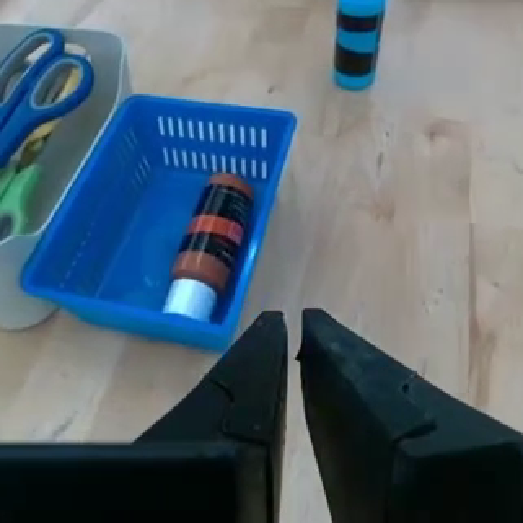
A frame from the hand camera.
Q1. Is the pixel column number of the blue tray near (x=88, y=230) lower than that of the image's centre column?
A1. yes

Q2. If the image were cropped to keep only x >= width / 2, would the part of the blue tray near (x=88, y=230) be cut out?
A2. yes

